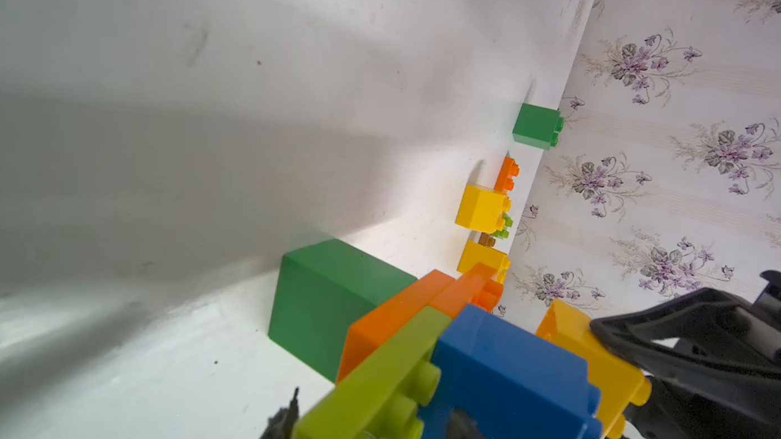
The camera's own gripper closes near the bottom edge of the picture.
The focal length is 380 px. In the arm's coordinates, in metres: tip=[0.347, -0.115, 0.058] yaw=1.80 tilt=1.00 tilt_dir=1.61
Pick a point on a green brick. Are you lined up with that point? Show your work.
Green brick: pixel (327, 304)
Spot straight below the gripper: (235, 328)
Error right in the image ~ 0.022 m
Error up in the image ~ 0.002 m
Image right, in the arm's axes = (cos(yaw), sin(yaw)) = (cos(1.80), sin(1.80)) = (-0.227, 0.974)
Image up, in the arm's axes = (-sin(yaw), cos(yaw)) = (-0.974, -0.227)
Move = error right * image right + error up * image up = 0.022 * (-0.227, 0.974) + 0.002 * (-0.974, -0.227) = (-0.007, 0.021) m
Target = tip + move = (0.347, -0.115) + (-0.007, 0.021) = (0.340, -0.094) m
Distance to move = sqrt((-0.007)**2 + 0.021**2) = 0.022 m
Lined up (within 0.02 m)? 0.022 >= 0.02, so no
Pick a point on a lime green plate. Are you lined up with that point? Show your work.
Lime green plate: pixel (368, 424)
Spot straight below the gripper: (235, 328)
Error right in the image ~ -0.011 m (as if seen from straight overhead; perspective puts the point's pixel right of the landing spot)
Error up in the image ~ 0.027 m (as if seen from straight overhead; perspective puts the point's pixel below the landing spot)
Image right, in the arm's axes = (cos(yaw), sin(yaw)) = (cos(1.80), sin(1.80)) = (-0.227, 0.974)
Image up, in the arm's axes = (-sin(yaw), cos(yaw)) = (-0.974, -0.227)
Move = error right * image right + error up * image up = -0.011 * (-0.227, 0.974) + 0.027 * (-0.974, -0.227) = (-0.024, -0.017) m
Target = tip + move = (0.347, -0.115) + (-0.024, -0.017) = (0.323, -0.132) m
Distance to move = sqrt((-0.024)**2 + (-0.017)**2) = 0.029 m
Lined up (within 0.02 m)? 0.029 >= 0.02, so no
